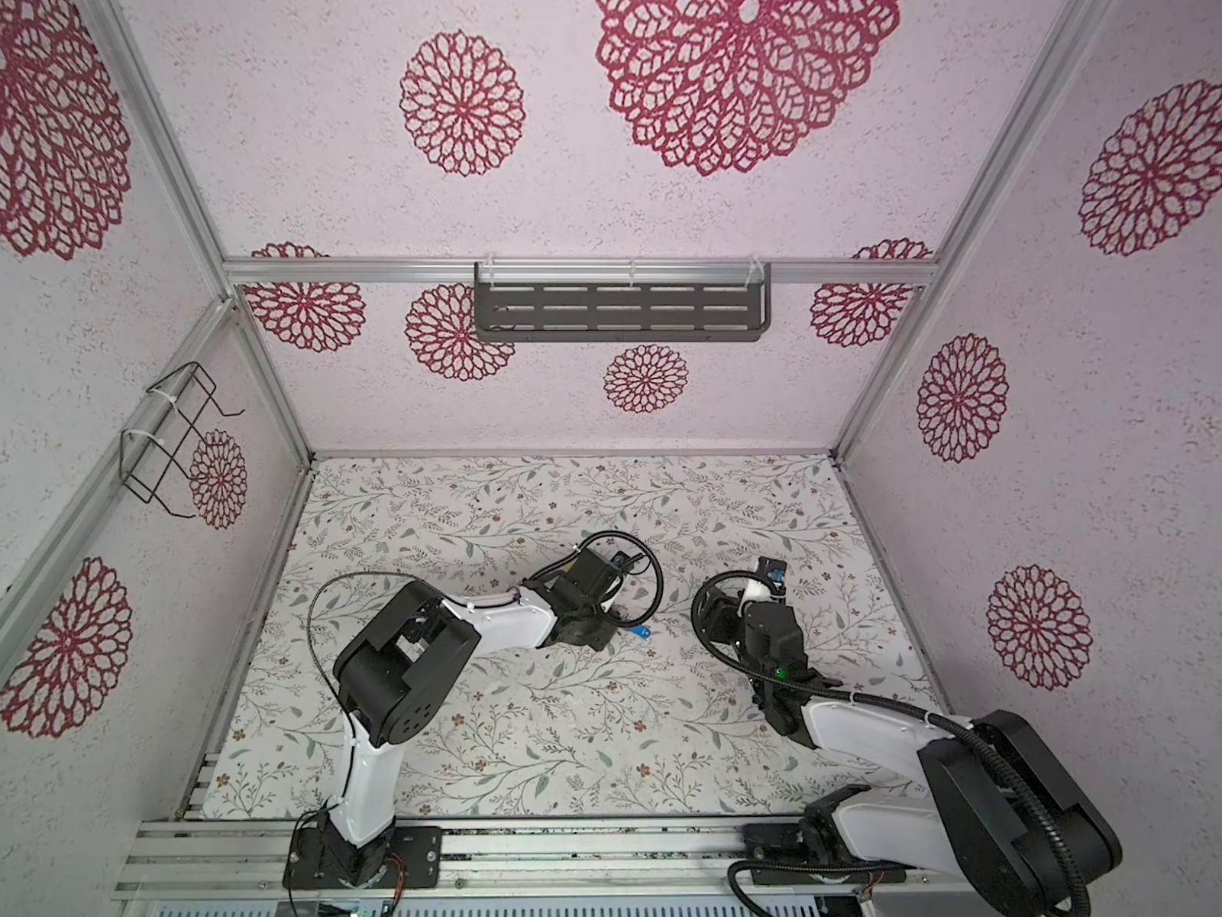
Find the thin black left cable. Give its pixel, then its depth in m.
(335, 586), 1.029 m
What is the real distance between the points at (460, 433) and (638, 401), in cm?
38.7
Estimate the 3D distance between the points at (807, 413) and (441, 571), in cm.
83.7
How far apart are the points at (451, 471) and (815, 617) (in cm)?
75.6
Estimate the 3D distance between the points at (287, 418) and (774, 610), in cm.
100.0
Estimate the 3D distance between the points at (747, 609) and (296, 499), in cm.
95.3
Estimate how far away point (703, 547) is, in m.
1.087
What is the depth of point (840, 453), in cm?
126.8
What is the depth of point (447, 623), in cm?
55.9
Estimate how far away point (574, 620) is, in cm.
74.0
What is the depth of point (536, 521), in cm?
112.8
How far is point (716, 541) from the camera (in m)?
1.100
